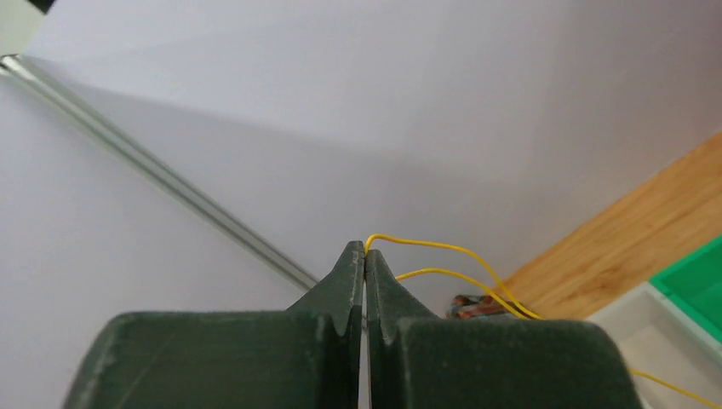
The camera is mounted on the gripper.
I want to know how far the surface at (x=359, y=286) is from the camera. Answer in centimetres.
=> 10.1 cm
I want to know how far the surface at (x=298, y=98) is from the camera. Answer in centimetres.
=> 62.0 cm
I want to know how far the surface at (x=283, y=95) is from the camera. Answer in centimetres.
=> 61.6 cm
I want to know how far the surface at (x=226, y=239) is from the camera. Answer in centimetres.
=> 70.8 cm
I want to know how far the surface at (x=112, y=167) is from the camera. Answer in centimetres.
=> 62.3 cm
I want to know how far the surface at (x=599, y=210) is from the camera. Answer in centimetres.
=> 76.2 cm
